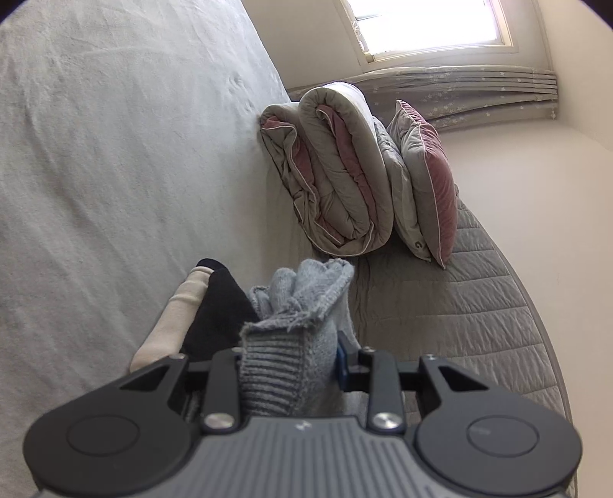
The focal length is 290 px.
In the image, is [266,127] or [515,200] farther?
[515,200]

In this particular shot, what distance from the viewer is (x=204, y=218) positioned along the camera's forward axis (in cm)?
38.1

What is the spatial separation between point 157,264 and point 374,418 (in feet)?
0.927

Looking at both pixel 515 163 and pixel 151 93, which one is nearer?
pixel 151 93

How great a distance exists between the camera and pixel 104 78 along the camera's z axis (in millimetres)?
217

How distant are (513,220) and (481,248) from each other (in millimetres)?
345

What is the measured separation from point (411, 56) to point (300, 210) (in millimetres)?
1788

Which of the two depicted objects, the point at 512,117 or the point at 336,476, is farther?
the point at 512,117

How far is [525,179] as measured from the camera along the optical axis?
1.154 m

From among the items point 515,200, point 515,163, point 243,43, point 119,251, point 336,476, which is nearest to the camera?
point 336,476

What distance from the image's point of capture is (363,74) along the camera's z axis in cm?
162.9

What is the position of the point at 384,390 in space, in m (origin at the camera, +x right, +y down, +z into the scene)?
(0.024, 0.036, 0.076)

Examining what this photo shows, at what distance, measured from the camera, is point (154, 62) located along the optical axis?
0.302 m

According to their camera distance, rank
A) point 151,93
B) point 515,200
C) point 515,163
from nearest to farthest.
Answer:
1. point 151,93
2. point 515,200
3. point 515,163

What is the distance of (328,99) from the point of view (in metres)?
0.604

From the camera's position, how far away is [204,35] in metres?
0.450

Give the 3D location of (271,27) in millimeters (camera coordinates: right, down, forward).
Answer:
(-223, -1739, 1498)

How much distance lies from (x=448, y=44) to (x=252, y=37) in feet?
5.740

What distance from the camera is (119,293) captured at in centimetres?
22.6

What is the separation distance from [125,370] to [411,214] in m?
0.782

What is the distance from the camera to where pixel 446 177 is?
683 millimetres

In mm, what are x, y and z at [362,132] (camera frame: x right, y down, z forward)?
(151, -341, 647)

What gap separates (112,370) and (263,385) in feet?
0.602
